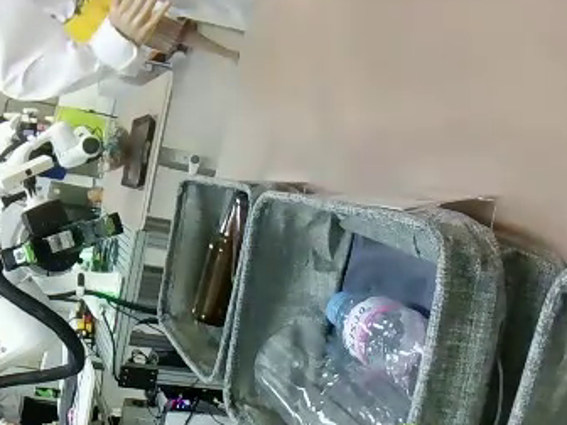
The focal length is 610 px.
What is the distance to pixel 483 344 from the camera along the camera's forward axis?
0.330 m

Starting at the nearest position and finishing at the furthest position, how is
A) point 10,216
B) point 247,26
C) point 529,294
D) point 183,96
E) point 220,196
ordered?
1. point 529,294
2. point 10,216
3. point 220,196
4. point 247,26
5. point 183,96

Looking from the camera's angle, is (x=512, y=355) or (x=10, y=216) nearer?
(x=512, y=355)

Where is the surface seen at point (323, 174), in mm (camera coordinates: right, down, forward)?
(44, -42, 677)

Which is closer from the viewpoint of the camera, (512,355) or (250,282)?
(512,355)

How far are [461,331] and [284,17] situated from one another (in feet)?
2.148

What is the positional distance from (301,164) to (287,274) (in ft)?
0.588

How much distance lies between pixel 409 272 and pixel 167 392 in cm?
215.4

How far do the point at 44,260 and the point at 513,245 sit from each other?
55.1 centimetres

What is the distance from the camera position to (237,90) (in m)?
1.006

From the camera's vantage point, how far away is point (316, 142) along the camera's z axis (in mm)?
703

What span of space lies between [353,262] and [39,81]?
0.732m

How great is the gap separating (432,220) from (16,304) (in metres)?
0.606

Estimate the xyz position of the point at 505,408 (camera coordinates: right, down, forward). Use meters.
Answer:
(0.143, 0.119, 0.355)

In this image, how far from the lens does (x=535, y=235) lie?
1.268 feet

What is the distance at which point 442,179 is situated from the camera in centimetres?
48.9

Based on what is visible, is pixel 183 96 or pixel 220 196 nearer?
pixel 220 196

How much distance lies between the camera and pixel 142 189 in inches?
86.23

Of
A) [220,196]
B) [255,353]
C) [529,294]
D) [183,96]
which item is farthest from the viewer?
[183,96]

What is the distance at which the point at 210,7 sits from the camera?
3.494 ft

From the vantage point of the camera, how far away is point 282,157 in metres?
0.784

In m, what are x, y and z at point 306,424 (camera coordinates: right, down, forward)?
(0.024, 0.193, 0.537)

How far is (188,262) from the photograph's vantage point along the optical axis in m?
0.884
